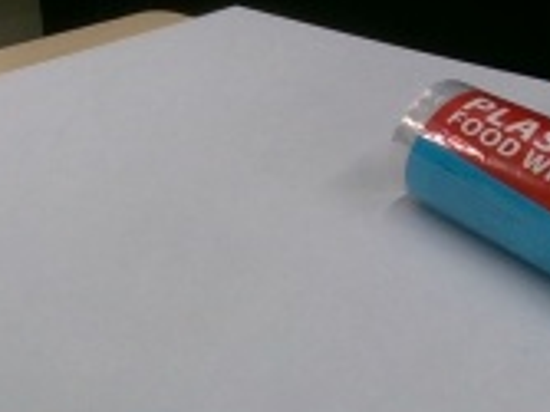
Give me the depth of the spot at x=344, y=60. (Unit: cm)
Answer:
About 55.8 centimeters.
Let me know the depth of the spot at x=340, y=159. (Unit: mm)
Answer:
About 405 millimeters.
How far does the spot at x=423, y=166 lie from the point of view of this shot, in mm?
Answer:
About 336 millimeters.
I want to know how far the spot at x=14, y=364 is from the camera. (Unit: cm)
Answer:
About 24.1 centimeters.
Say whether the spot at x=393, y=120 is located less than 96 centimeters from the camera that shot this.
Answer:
Yes.
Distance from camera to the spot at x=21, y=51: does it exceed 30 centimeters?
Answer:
Yes.
